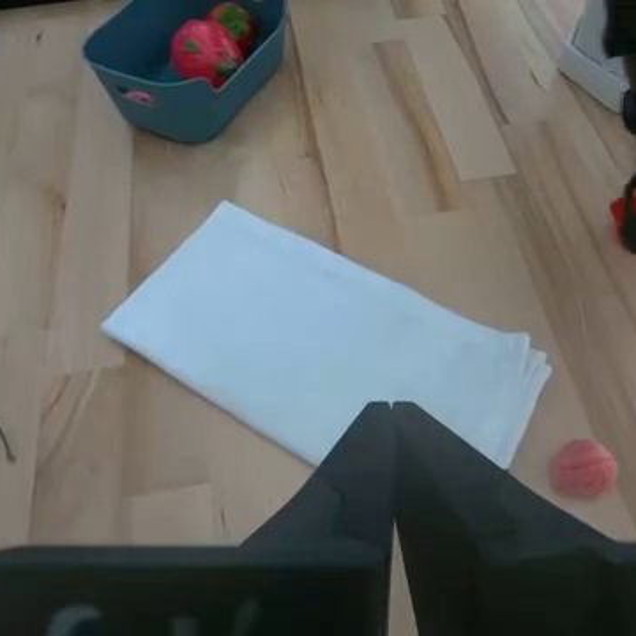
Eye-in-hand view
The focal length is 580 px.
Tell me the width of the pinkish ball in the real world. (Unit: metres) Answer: 0.031
